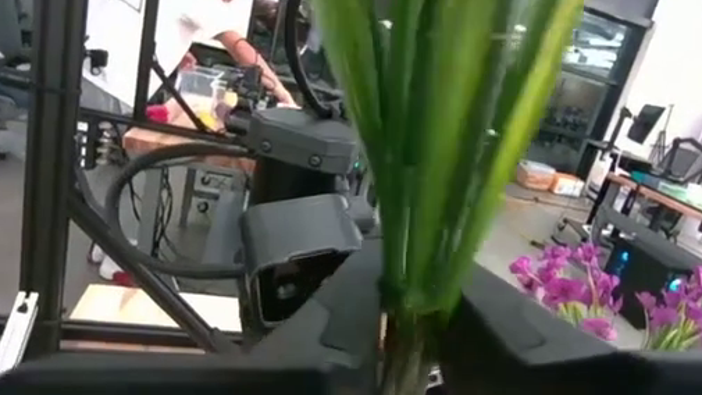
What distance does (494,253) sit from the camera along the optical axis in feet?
11.648

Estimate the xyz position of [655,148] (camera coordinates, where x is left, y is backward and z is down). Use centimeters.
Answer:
(-266.5, -379.1, -43.1)

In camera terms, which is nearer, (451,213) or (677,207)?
(451,213)

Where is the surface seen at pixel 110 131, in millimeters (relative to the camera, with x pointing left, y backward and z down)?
(836, -1596, -231)

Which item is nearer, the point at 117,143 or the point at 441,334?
the point at 441,334

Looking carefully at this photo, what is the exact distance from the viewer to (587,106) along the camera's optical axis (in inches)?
209.14

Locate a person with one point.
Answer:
(213,10)

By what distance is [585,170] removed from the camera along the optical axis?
17.839ft

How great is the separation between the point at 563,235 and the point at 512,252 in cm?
99.3

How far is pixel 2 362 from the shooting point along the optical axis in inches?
19.73

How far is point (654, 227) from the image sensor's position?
3536 millimetres

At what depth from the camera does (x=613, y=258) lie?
3216mm

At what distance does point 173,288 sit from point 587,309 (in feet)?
1.622

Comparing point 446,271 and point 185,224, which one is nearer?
point 446,271

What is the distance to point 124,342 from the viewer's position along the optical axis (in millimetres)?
626

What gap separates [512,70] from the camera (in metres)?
0.068

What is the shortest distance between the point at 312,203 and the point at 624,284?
353.4 cm

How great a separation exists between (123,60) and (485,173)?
1.952 m

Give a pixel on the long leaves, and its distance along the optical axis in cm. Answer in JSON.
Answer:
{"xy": [430, 106], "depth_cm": 7.1}
